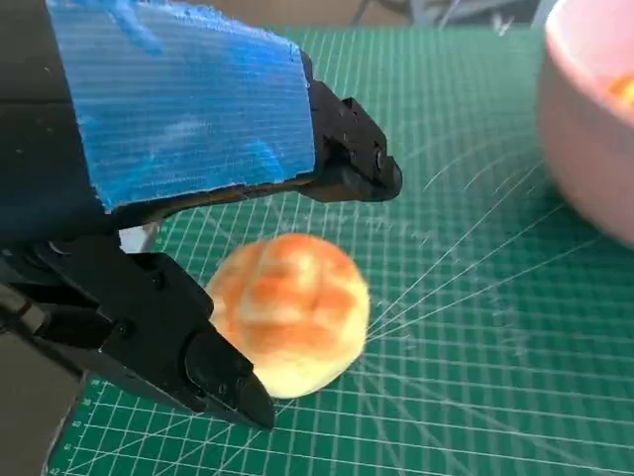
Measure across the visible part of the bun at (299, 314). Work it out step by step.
Physical size ≈ 7.4 cm
Edges: (244, 245), (345, 370)
Size in the image = √((345 - 244)² + (370 - 245)²) = 161 px
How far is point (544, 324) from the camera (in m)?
0.19
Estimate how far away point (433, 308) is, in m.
0.20
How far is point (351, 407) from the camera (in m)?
0.18
